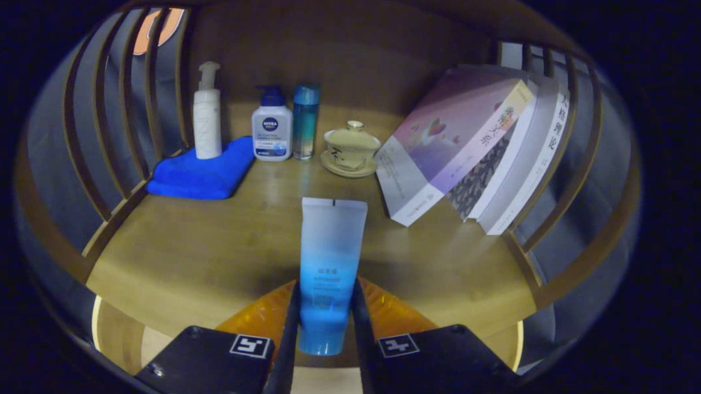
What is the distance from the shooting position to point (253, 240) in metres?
0.188

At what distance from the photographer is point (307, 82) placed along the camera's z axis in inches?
10.85

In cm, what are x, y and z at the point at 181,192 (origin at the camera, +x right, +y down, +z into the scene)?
(-21.5, -0.7, 20.7)

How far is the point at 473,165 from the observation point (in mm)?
193

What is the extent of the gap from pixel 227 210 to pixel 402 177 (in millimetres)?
213

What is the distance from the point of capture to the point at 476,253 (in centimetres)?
22.0

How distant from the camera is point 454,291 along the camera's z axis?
17.2 centimetres

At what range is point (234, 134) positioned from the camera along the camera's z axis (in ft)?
1.044

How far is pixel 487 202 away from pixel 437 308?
0.180m

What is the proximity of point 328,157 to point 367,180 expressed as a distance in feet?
0.229

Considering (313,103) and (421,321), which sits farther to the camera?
(313,103)

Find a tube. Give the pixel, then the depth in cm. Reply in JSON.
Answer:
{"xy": [328, 268], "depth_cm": 11.5}

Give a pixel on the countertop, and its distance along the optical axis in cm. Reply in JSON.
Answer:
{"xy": [193, 255], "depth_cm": 15.3}

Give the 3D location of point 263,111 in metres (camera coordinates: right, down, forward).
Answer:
(-0.119, -0.139, 0.258)

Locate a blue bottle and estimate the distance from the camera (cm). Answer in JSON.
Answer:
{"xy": [305, 120], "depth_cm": 29.3}

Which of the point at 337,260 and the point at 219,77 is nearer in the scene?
the point at 337,260

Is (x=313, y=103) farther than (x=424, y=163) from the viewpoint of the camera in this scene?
Yes

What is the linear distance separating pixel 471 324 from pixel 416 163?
21.4 cm

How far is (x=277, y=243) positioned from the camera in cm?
19.1

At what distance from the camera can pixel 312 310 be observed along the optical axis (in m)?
0.111

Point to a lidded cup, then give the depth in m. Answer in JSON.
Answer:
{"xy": [352, 147], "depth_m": 0.275}
